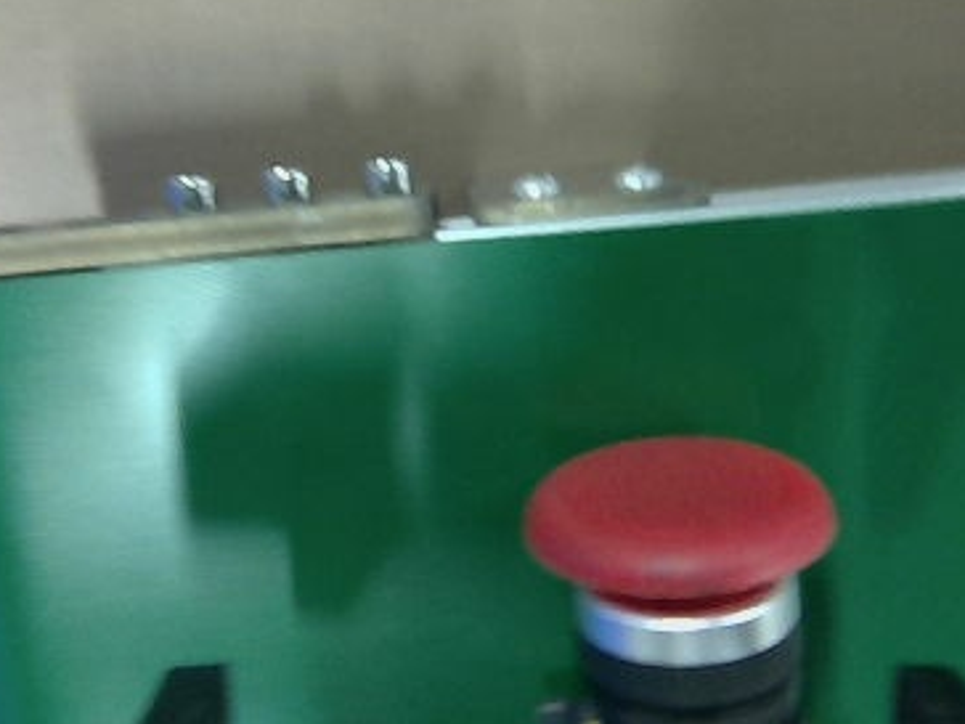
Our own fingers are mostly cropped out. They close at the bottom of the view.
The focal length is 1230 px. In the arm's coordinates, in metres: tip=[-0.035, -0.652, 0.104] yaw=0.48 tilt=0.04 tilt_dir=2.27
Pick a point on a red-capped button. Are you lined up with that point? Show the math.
Red-capped button: at (645, 521)
Going straight down, the gripper lands at: (561, 612)
Offset right in the picture ≈ 0.012 m
Offset up in the picture ≈ 0.017 m
Picture right, in the arm's axes = (cos(yaw), sin(yaw)) = (cos(0.48), sin(0.48)) = (0.887, 0.462)
Picture up, in the arm's axes = (-sin(yaw), cos(yaw)) = (-0.462, 0.887)
Move = offset right × picture right + offset up × picture up = 0.012 × (0.887, 0.462) + 0.017 × (-0.462, 0.887) = (0.003, 0.021) m
Goal = tip + move = (-0.035, -0.652) + (0.003, 0.021) = (-0.032, -0.631) m
Length of the move = √(0.003² + 0.021²) = 0.021 m
Lined up (within 0.02 m)? 0.021 ≥ 0.02, so no
